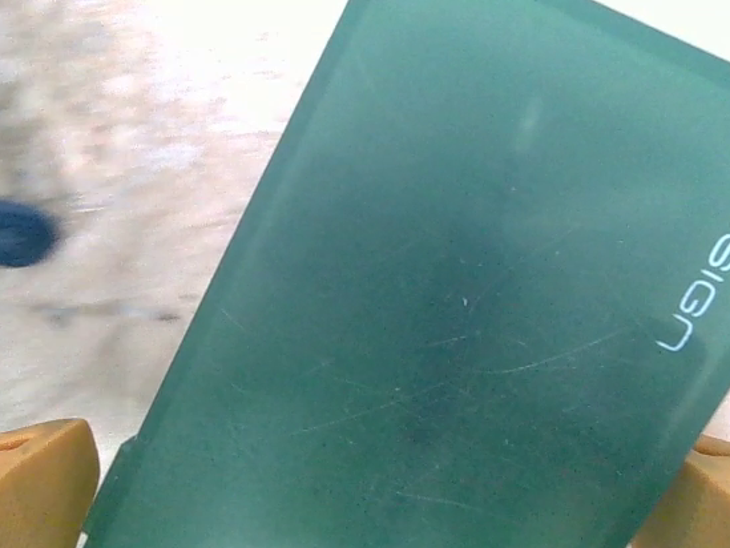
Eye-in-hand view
Question: Distance from the green case at pixel (460, 287) to the point at (164, 508)? (in cm) Tell me briefly.
Answer: Just about 5.4 cm.

Question: So is the point at (113, 448) further from the camera than 6.5 cm, would you say? (yes/no)
Answer: yes

Question: depth from camera for the point at (592, 381)
(in cm) Tell me briefly.
Answer: Roughly 7.2 cm from the viewpoint.

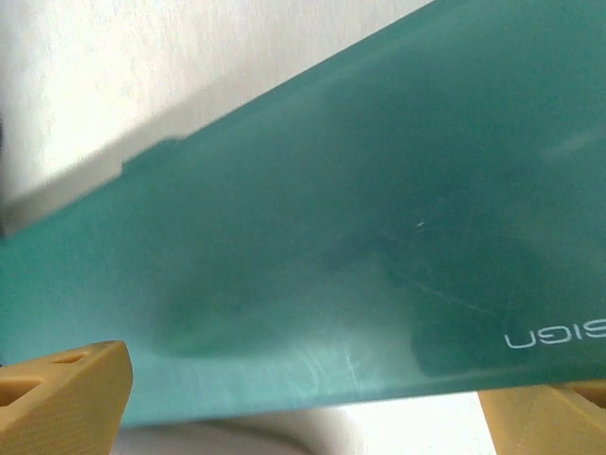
Question: Distance from the green case at pixel (312, 246) to the point at (567, 204)? (in cm) Tell me briefly.
Answer: Just about 5.0 cm.

Question: So is the green case at pixel (312, 246) further from the camera than 5 cm, would you say? (yes/no)
Answer: yes

Question: depth from camera for the point at (408, 363)
(in cm) Tell me briefly.
Answer: Roughly 8.2 cm from the viewpoint.

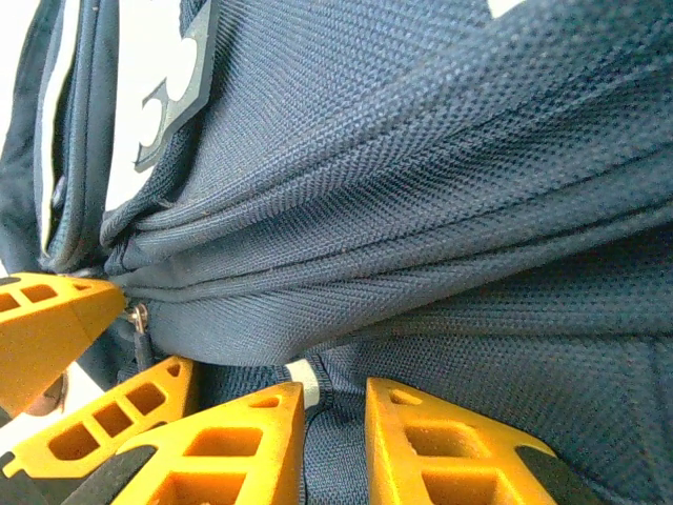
Question: Distance from the bag at pixel (421, 158) to the point at (338, 282)? (in cm) Tell me briefly.
Answer: Just about 3.4 cm.

Question: So is the bag at pixel (421, 158) further from the camera than 3 cm, would you say? (yes/no)
Answer: yes

Question: depth from camera for the point at (654, 478)
(in cm) Tell me briefly.
Answer: Roughly 6.0 cm from the viewpoint.

